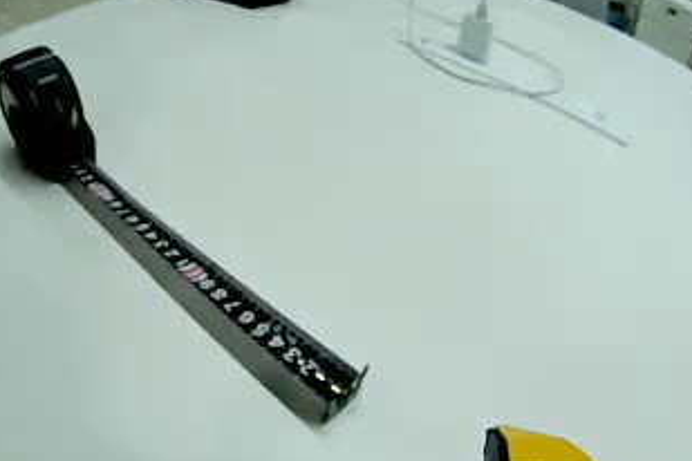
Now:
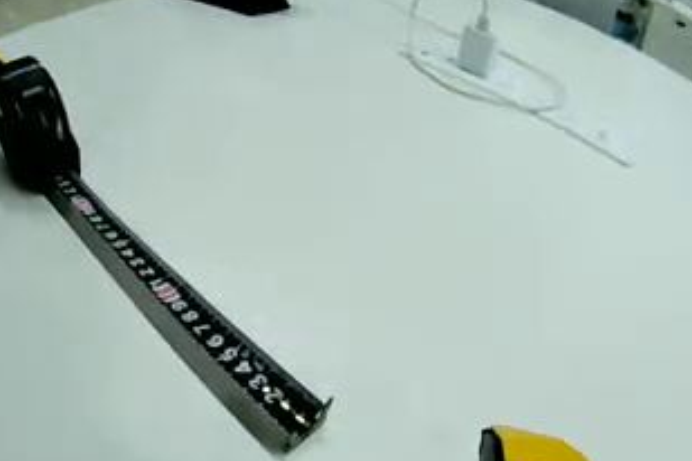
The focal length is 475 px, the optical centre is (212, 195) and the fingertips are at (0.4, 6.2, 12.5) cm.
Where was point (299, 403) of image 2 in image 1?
[334, 374]
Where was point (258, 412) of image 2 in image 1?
[294, 384]
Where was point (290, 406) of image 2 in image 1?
[325, 376]
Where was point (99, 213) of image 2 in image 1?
[119, 199]
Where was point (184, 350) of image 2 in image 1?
[215, 327]
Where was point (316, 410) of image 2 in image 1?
[352, 380]
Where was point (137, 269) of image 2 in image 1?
[162, 251]
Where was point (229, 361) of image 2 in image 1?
[262, 336]
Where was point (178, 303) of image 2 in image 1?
[206, 282]
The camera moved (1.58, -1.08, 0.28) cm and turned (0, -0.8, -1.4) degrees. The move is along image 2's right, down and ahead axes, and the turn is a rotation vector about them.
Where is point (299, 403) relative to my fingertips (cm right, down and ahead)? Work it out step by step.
Same point in image 1: (334, 374)
Lens distortion: noticeable, but triangulation still works here
Without the rotation = (334, 374) rotated by (0, 0.8, 1.4) degrees = (337, 378)
Disparity in x = 337 - 299 = 38 px
Pixels from centre = 337 - 212 = 125 px
Depth = (focal length * move right - pixels from centre * move ahead) / disparity = (475 * 1.58 - 125 * 0.28) / 38 = (750.5 - 35) / 38 = 715.5 / 38 = 18.8 cm
Right of the camera ≈ 3.8 cm
Down from the camera ≈ 9.0 cm
From the fingertips = (right, down, depth) - fingertips = (3.8, 9.0, 18.8) - (0.4, 6.2, 12.5) = (3.4, 2.8, 6.3) cm
Between the fingers? no
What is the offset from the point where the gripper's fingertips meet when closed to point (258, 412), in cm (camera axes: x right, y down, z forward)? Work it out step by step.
Same point in image 1: (294, 384)
Lens distortion: noticeable, but triangulation still works here
Without the rotation = (294, 384) rotated by (0, 0.8, 1.4) degrees = (296, 386)
Disparity in x = 296 - 258 = 38 px
Pixels from centre = 296 - 212 = 84 px
Depth = (focal length * move right - pixels from centre * move ahead) / disparity = (475 * 1.58 - 84 * 0.28) / 38 = (750.5 - 23.52) / 38 = 726.98 / 38 = 19.1 cm
Right of the camera ≈ 2.0 cm
Down from the camera ≈ 9.5 cm
From the fingertips = (right, down, depth) - fingertips = (2.0, 9.5, 19.1) - (0.4, 6.2, 12.5) = (1.6, 3.3, 6.6) cm
Between the fingers? no
